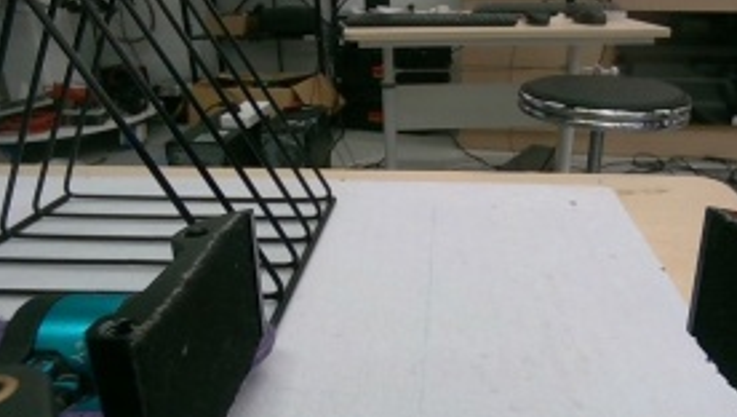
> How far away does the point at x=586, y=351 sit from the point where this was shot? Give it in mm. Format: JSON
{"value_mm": 233}
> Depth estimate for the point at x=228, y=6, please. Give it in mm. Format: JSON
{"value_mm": 3246}
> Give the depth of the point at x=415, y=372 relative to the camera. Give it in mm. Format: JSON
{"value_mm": 228}
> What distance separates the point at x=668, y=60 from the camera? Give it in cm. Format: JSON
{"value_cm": 227}
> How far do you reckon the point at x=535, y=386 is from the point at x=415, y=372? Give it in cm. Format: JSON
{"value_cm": 5}
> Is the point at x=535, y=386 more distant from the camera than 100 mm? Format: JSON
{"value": true}
